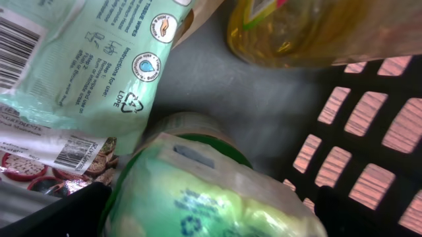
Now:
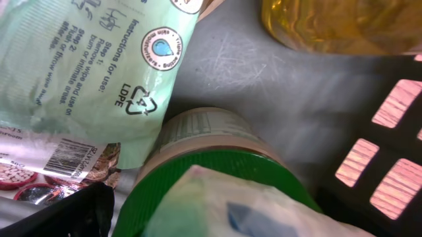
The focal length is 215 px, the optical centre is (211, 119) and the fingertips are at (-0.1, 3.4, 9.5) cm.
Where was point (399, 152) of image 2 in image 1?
[334, 141]
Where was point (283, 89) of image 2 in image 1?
[248, 97]
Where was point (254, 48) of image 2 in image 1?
[222, 65]
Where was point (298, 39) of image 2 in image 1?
[252, 58]
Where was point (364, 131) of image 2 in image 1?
[312, 128]
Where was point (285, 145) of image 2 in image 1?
[253, 143]
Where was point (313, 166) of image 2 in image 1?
[276, 160]
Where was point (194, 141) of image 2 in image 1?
[170, 132]
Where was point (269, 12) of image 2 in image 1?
[231, 38]
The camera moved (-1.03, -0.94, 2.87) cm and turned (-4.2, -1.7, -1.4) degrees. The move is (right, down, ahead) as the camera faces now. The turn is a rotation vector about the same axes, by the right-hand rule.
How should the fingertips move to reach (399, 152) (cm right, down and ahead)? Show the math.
Match in image 1: (334, 141)
Lens distortion: small
Corrected for the turn = (334, 141) rotated by (4.2, 1.7, 1.4) degrees = (342, 129)
Disparity in x = 342 - 399 = -57 px
Pixels from centre = 342 - 211 = 131 px
Depth = (focal length × move right - pixels from centre × move ahead) / disparity = (215 × (-1.03) - 131 × 2.87) / (-57) = (-221.45 - 375.97) / (-57) = -597.42 / (-57) = 10.5 cm
Right of the camera = (x - centre x) × depth / focal length = (399 - 211) × 10.5 / 215 = 9.2 cm
Down from the camera = (y - centre y) × depth / focal length = (152 - 119) × 10.5 / 215 = 1.6 cm
From the fingertips = (right, down, depth) - fingertips = (9.2, 1.6, 10.5) - (-0.1, 3.4, 9.5) = (9.3, -1.8, 1.0) cm
Between the fingers? no
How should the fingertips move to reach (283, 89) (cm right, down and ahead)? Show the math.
Match in image 1: (248, 97)
Lens distortion: small
Corrected for the turn = (248, 97) rotated by (4.2, 1.7, 1.4) degrees = (256, 82)
Disparity in x = 256 - 283 = -27 px
Pixels from centre = 256 - 211 = 45 px
Depth = (focal length × move right - pixels from centre × move ahead) / disparity = (215 × (-1.03) - 45 × 2.87) / (-27) = (-221.45 - 129.15) / (-27) = -350.6 / (-27) = 13.0 cm
Right of the camera = (x - centre x) × depth / focal length = (283 - 211) × 13.0 / 215 = 4.4 cm
Down from the camera = (y - centre y) × depth / focal length = (89 - 119) × 13.0 / 215 = -1.8 cm
From the fingertips = (right, down, depth) - fingertips = (4.4, -1.8, 13.0) - (-0.1, 3.4, 9.5) = (4.5, -5.2, 3.5) cm
Between the fingers? no
